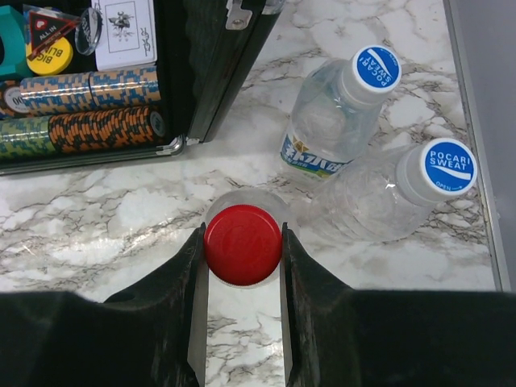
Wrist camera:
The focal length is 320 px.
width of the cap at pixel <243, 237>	3 cm
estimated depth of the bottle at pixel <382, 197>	19 cm
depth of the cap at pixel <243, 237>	12 cm
